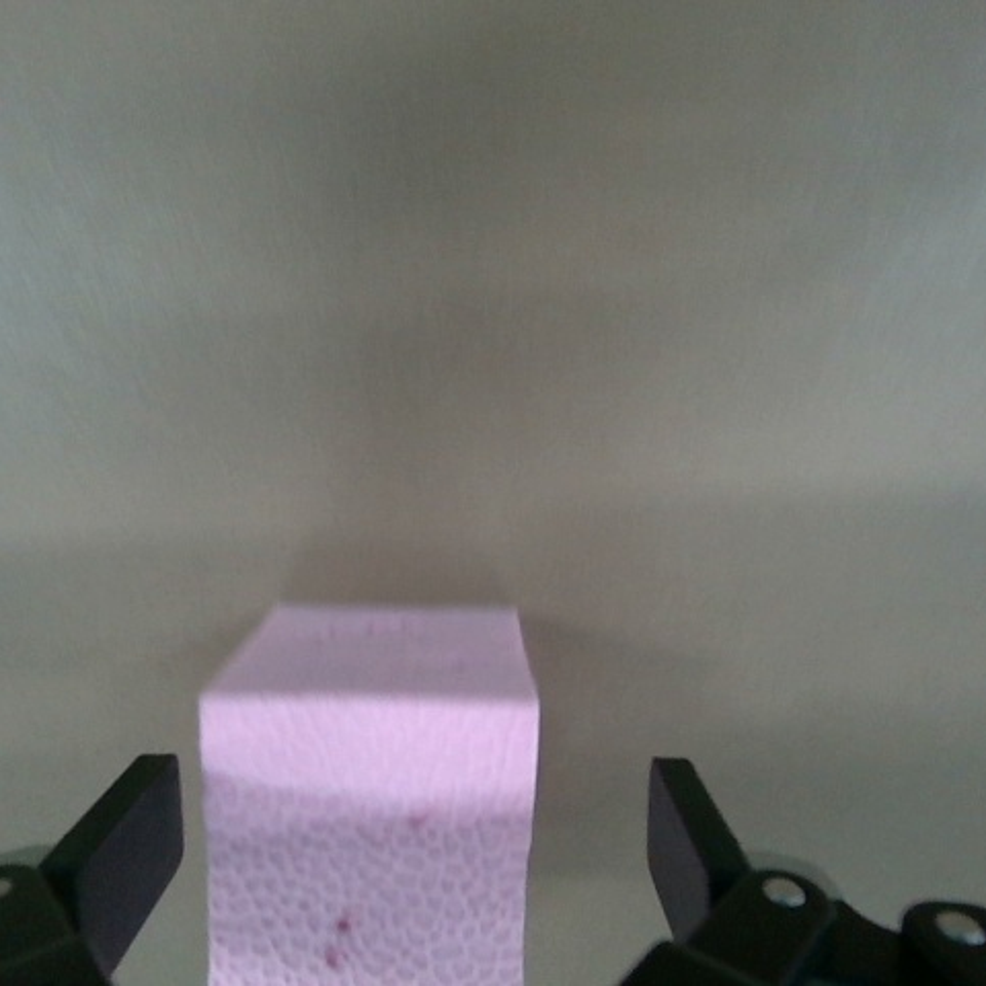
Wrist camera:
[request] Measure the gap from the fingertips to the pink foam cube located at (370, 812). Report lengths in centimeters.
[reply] 3.2 centimeters
